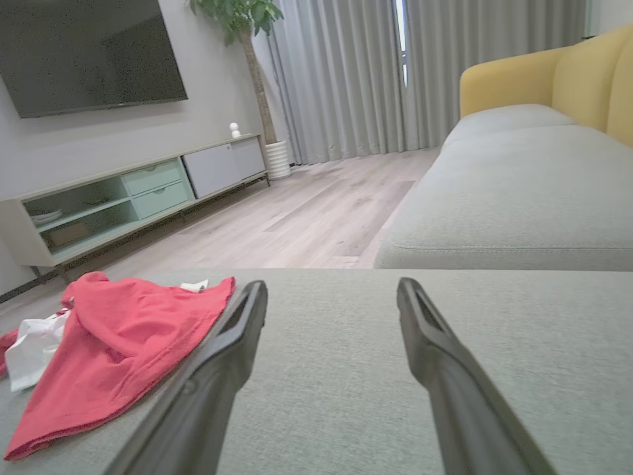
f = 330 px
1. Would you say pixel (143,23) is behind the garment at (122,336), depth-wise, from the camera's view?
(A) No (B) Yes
(B) Yes
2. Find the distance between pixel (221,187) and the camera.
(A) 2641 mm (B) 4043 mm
(A) 2641 mm
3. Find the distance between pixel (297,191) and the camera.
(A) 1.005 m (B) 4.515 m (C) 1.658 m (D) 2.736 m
(D) 2.736 m
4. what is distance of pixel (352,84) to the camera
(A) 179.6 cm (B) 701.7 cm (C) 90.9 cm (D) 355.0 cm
(D) 355.0 cm
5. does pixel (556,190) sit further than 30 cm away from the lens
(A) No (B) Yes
(B) Yes
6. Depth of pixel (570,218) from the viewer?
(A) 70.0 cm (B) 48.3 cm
(B) 48.3 cm
